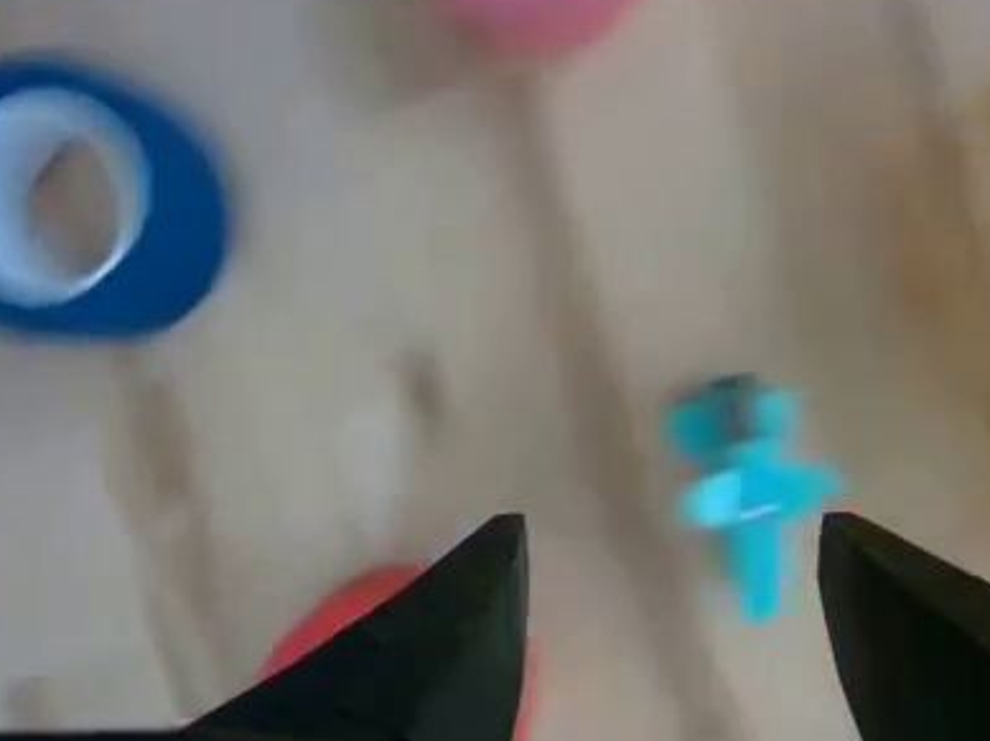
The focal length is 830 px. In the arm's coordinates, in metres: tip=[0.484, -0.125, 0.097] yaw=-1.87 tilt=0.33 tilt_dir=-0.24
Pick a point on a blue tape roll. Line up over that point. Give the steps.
Blue tape roll: pixel (34, 105)
Where the gripper would land: (665, 481)
Offset right in the image ≈ -0.137 m
Offset up in the image ≈ 0.082 m
Image right, in the arm's axes = (cos(yaw), sin(yaw)) = (cos(-1.87), sin(-1.87)) = (-0.295, -0.956)
Image up, in the arm's axes = (-sin(yaw), cos(yaw)) = (0.956, -0.295)
Move = offset right · image right + offset up · image up = -0.137 · (-0.295, -0.956) + 0.082 · (0.956, -0.295) = (0.119, 0.107) m
Target = tip + move = (0.484, -0.125) + (0.119, 0.107) = (0.603, -0.018) m
Distance to move = √(0.119² + 0.107²) = 0.160 m
Lined up already (within 0.02 m)? 0.160 ≥ 0.02, so no
